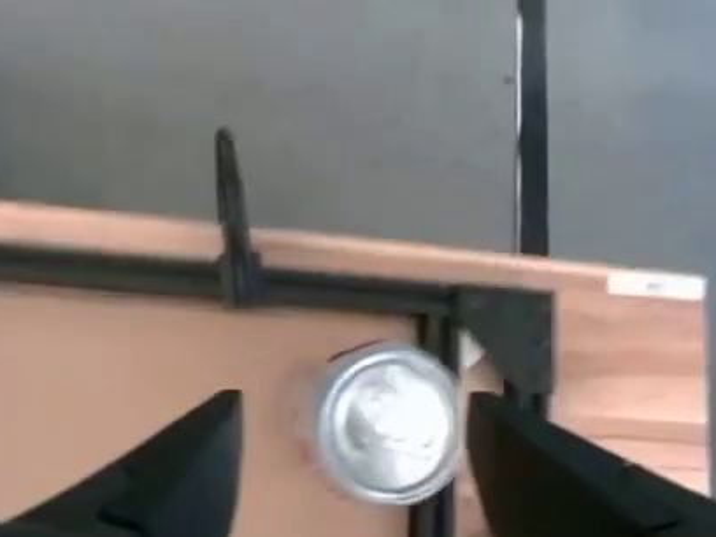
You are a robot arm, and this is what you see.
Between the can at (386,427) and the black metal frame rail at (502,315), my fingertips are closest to the can.
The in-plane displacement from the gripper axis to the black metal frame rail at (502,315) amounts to 10.1 cm right and 5.7 cm down.
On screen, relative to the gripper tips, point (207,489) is lower.
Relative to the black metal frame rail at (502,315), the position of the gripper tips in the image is lower.
